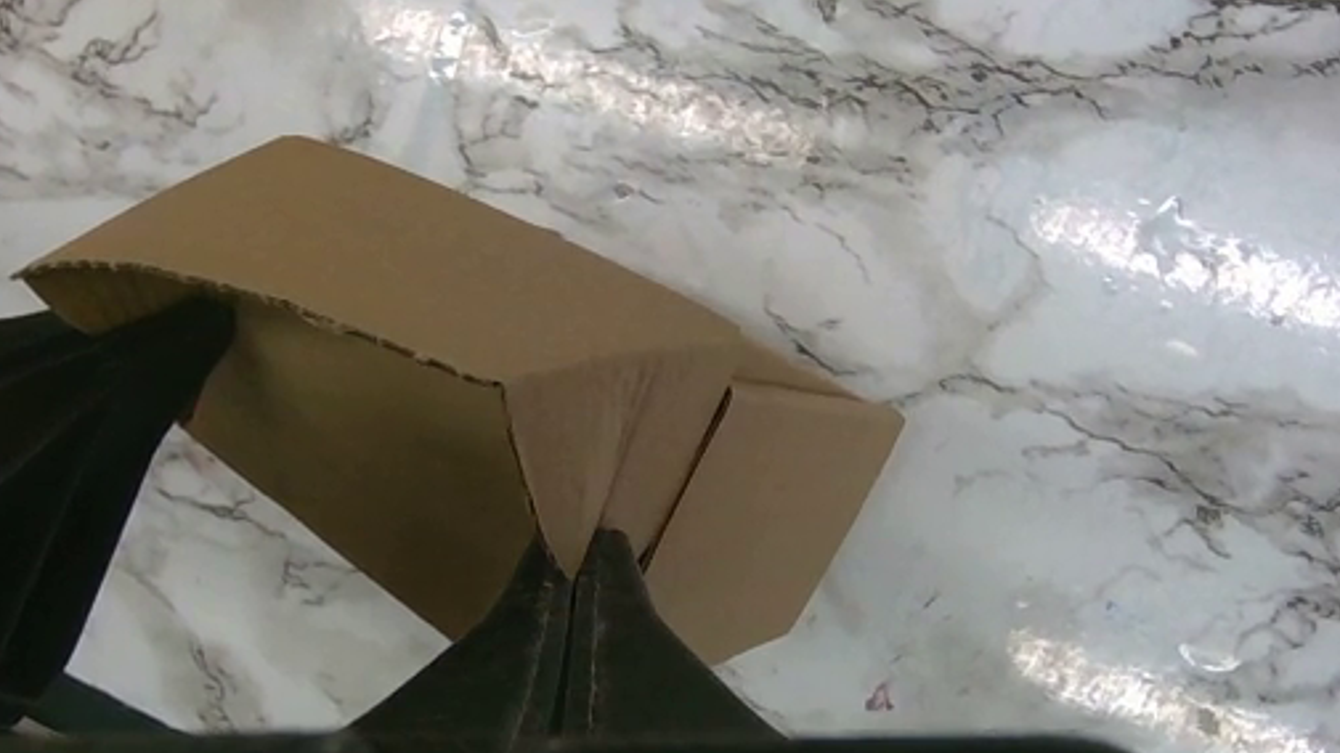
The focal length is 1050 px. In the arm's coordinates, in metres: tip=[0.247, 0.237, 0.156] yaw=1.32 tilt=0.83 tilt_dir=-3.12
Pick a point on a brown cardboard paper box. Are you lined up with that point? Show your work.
Brown cardboard paper box: at (539, 425)
Spot straight below the gripper: (634, 520)
Error right in the image ≈ -0.002 m
Error up in the image ≈ 0.020 m
Image right, in the arm's axes = (cos(yaw), sin(yaw)) = (cos(1.32), sin(1.32)) = (0.248, 0.969)
Image up, in the arm's axes = (-sin(yaw), cos(yaw)) = (-0.969, 0.248)
Move = error right * image right + error up * image up = -0.002 * (0.248, 0.969) + 0.020 * (-0.969, 0.248) = (-0.020, 0.003) m
Target = tip + move = (0.247, 0.237) + (-0.020, 0.003) = (0.227, 0.240) m
Length of the move = sqrt((-0.020)^2 + 0.003^2) = 0.02022 m
Lined up (within 0.02 m)? 0.02022 >= 0.02, so no
